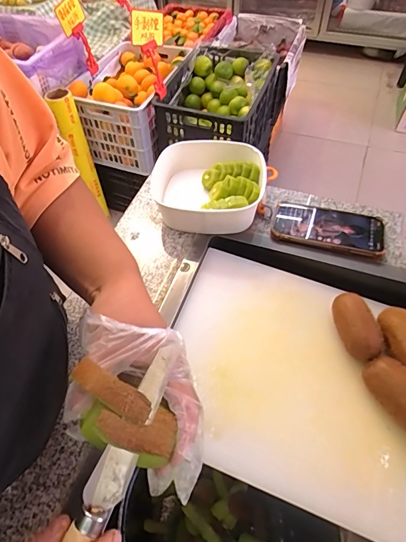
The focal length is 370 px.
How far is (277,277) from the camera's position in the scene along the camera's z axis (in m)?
0.550

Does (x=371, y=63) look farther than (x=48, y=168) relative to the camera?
Yes

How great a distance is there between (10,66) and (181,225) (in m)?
0.312

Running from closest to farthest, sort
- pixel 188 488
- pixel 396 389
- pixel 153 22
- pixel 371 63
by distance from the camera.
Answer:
pixel 188 488 < pixel 396 389 < pixel 153 22 < pixel 371 63

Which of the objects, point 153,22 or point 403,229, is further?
point 153,22

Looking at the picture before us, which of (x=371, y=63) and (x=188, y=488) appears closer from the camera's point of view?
(x=188, y=488)

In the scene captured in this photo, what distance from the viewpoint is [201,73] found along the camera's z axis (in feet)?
5.006

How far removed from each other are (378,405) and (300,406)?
0.087 m

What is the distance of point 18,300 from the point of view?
0.231 m

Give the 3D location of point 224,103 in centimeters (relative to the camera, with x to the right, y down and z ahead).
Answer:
(8.4, -68.4, 149.2)

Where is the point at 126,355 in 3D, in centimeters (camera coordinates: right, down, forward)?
(-5.7, 6.0, 27.1)

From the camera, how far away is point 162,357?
25.6 centimetres

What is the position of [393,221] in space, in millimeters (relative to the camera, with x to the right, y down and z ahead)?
(280, -76, 573)

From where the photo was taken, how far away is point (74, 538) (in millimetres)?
235

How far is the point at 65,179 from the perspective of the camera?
356mm

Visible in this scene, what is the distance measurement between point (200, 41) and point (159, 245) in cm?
137.1

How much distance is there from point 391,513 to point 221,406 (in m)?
0.188

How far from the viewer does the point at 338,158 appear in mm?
1951

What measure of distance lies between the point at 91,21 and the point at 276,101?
906 mm

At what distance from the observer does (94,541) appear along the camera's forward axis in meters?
0.235

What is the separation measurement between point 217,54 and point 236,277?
1357mm

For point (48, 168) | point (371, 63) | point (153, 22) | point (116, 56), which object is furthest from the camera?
point (371, 63)

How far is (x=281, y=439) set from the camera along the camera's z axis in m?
0.422
